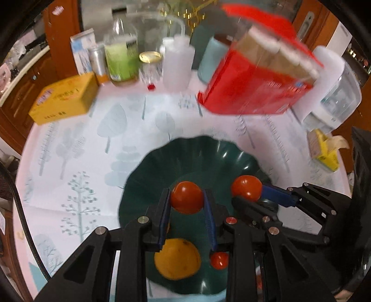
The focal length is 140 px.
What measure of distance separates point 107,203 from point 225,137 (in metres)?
0.23

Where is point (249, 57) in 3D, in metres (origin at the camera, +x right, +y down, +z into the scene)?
(0.090, -0.138, 0.145)

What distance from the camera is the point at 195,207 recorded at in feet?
0.36

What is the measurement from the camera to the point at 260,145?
0.886ft

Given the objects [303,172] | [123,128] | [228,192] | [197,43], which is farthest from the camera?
[197,43]

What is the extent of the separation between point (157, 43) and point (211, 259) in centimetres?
41.7

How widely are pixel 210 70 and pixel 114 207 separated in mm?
336

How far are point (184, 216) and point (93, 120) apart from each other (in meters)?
0.24

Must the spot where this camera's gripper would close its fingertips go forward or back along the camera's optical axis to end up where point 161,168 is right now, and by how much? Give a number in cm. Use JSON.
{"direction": "forward", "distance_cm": 7.1}

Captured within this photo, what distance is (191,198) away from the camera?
106mm

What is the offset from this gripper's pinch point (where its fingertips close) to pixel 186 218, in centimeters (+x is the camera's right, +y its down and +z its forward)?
(0.3, 4.9, 5.3)

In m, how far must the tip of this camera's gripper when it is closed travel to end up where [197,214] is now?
0.08

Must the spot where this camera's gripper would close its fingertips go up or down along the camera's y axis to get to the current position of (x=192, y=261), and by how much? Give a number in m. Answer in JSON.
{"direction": "down", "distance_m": 0.077}

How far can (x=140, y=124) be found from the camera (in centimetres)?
24.7

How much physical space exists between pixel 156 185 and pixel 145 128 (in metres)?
0.11

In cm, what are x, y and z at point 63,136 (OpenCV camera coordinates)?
(-24.4, -4.1, 21.0)

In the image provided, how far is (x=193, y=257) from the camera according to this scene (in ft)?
0.42

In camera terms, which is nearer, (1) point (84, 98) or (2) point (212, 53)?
(1) point (84, 98)

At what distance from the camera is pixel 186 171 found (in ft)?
0.70

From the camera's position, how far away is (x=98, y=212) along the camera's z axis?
0.17 meters

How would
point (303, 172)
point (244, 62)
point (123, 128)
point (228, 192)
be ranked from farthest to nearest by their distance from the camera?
point (303, 172)
point (123, 128)
point (228, 192)
point (244, 62)

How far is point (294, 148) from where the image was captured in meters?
0.29

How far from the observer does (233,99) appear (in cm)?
23.7

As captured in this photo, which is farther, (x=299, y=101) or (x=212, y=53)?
(x=299, y=101)

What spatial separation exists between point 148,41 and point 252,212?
35.9 centimetres

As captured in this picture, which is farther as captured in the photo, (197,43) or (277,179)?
(197,43)

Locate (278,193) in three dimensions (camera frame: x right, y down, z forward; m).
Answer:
(0.101, 0.039, 0.127)
